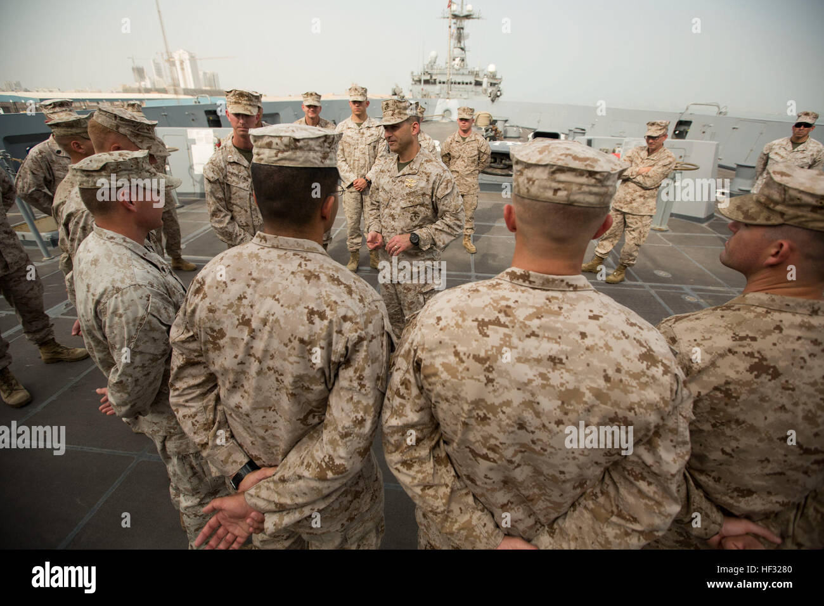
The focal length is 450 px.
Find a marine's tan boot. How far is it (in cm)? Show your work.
Position in the image: (61, 353)
Opposite edges: (40, 350), (88, 355)
Apparent size = √((88 − 40)² + (355 − 350)²) = 48 px
True size ≈ 25.5 cm
Distance from the camera = focal length × true size ÷ apparent size = 450 × 25.5 ÷ 48 = 239.1 cm
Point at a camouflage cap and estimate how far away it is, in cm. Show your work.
Position in the image: (565, 173)
Opposite edges: (513, 166), (617, 180)
Apparent size = √((617 − 513)² + (180 − 166)²) = 105 px
True size ≈ 18.1 cm
Distance from the camera = focal length × true size ÷ apparent size = 450 × 18.1 ÷ 105 = 77.6 cm
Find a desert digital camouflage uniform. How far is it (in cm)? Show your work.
Position in the image: (287, 375)
Opposite edges: (254, 131), (313, 547)
Apparent size = √((313 − 254)² + (547 − 131)²) = 420 px
True size ≈ 88.5 cm
Distance from the camera = focal length × true size ÷ apparent size = 450 × 88.5 ÷ 420 = 94.8 cm
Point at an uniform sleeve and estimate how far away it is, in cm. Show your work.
Position in the image: (429, 456)
Opposite edges: (404, 331), (467, 547)
Apparent size = √((467 − 404)² + (547 − 331)²) = 225 px
True size ≈ 45.3 cm
Distance from the camera = focal length × true size ÷ apparent size = 450 × 45.3 ÷ 225 = 90.6 cm
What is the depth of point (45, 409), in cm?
199.5
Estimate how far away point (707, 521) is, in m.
0.98
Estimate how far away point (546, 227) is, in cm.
78.8
